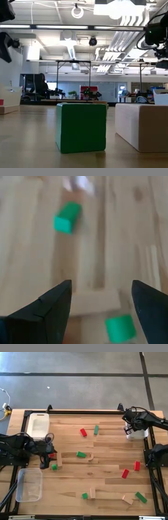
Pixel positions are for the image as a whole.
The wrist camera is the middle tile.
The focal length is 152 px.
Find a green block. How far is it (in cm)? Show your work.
Location: (120, 327)
Opposite edges: (107, 332), (134, 325)
Apparent span = √((134 − 107)² + (332 − 325)²) = 28 px
Real span ≈ 3.9 cm
Distance from the camera = focal length × real span ÷ apparent span = 152 × 3.9 ÷ 28 = 21.2 cm
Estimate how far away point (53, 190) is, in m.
0.298
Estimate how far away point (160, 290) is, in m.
0.237
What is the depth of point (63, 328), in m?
0.084
